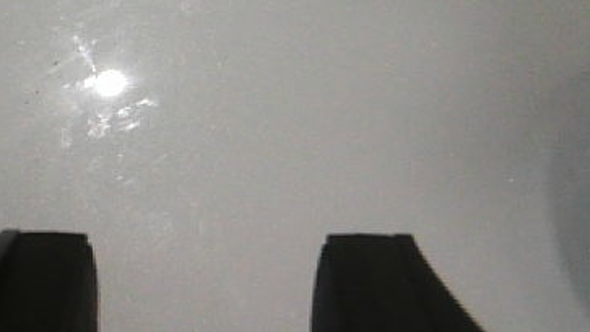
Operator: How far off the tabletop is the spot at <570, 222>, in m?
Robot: 0.000
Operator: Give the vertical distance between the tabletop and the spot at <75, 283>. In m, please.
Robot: 0.241
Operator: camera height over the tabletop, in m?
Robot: 0.342
